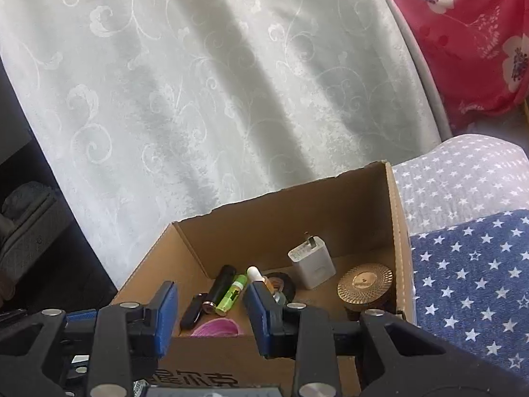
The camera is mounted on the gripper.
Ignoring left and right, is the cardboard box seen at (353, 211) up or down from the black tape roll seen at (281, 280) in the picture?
Up.
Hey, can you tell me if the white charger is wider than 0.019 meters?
Yes.
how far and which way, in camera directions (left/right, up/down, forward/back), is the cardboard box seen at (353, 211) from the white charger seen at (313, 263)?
0.054 meters right, then 0.059 meters up, then 0.012 meters forward.
